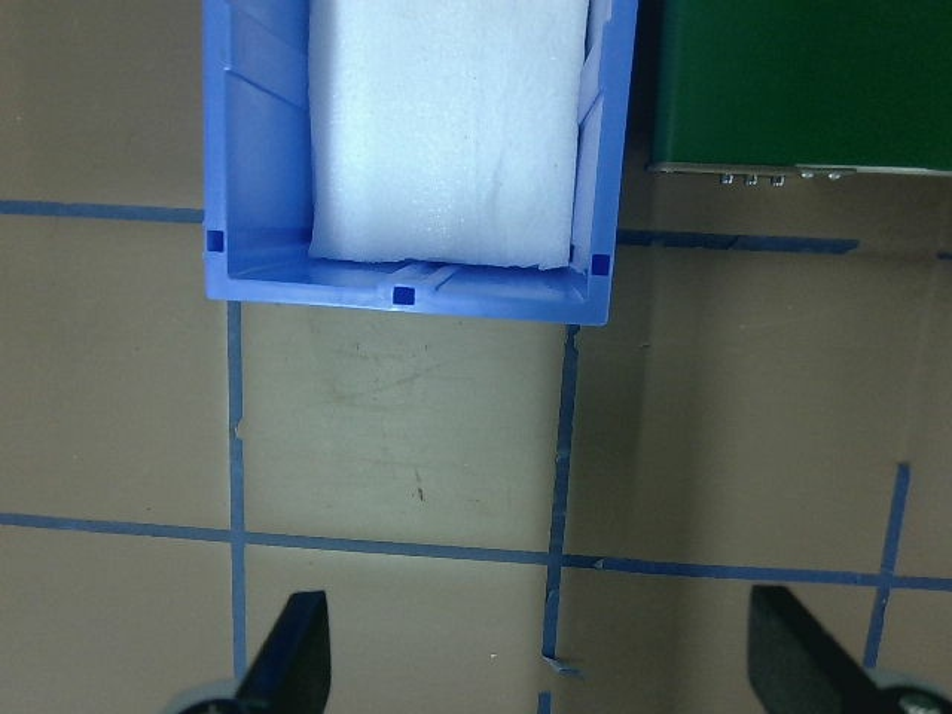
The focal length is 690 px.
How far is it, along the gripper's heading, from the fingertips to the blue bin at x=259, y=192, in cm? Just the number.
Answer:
22.7
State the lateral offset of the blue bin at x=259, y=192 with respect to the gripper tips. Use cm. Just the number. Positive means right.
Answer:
-13.3
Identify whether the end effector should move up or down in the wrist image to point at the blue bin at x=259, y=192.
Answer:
up
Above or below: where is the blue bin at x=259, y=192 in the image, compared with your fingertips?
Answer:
above
